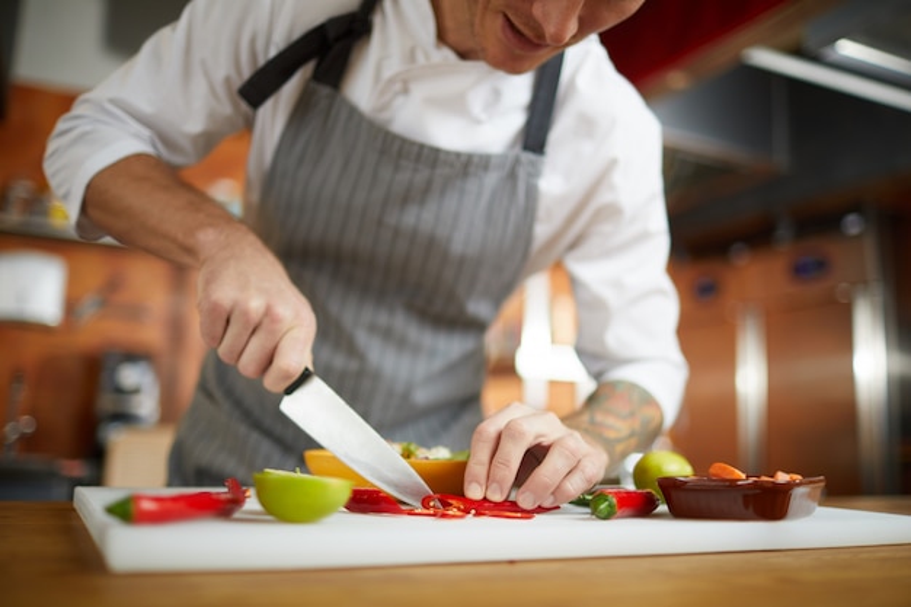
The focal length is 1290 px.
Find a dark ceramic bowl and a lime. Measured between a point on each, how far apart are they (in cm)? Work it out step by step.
Dark ceramic bowl: pixel (741, 498), depth ≈ 95.9 cm
Lime: pixel (300, 495), depth ≈ 82.8 cm
Offset in the image plane ≈ 31.4 cm
Depth offset = 95.9 - 82.8 = 13.1 cm
Distance = √(offset in the image plane² + depth offset²) = √(31.4² + 13.1²) = 34.0 cm
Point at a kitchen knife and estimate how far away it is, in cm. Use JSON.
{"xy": [351, 437], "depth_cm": 97.3}
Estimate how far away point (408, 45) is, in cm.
121.8
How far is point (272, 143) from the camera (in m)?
1.287
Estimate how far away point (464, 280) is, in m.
1.297
